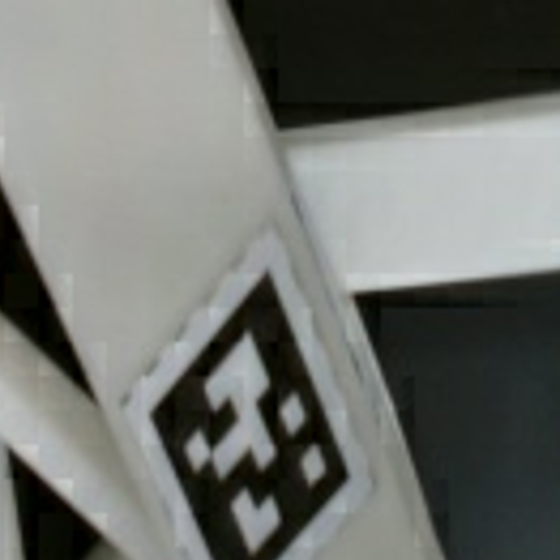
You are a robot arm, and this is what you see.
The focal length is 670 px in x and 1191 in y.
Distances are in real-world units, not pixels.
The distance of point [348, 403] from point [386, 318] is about 0.098m.
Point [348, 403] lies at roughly 0.096m from the camera.
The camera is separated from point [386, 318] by 0.192m.
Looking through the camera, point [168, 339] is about 0.097m away.
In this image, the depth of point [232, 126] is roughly 0.094m.
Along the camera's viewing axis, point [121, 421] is 0.098m out.
